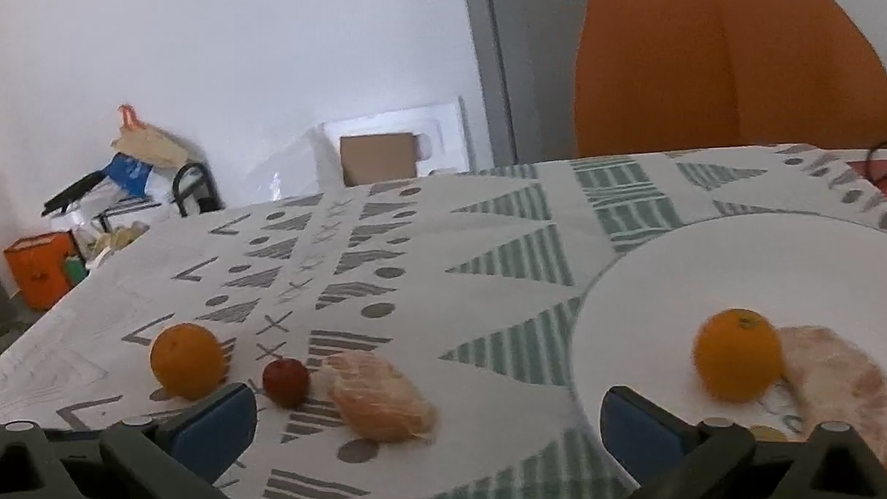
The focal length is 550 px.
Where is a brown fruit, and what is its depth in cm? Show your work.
Position in the image: (285, 380)
Endpoints: (272, 362), (302, 402)
Size in pixels = sqrt((302 - 272)^2 + (402 - 362)^2) = 50 px
Actual size ≈ 2.5 cm
Distance = focal length * actual size / size in pixels = 550 * 2.5 / 50 = 27.5 cm
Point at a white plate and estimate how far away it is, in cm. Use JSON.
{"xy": [880, 291], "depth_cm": 19.5}
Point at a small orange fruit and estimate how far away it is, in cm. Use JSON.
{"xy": [737, 344], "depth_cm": 18.3}
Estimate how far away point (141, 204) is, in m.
1.753
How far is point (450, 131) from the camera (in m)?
1.657
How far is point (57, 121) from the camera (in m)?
1.840
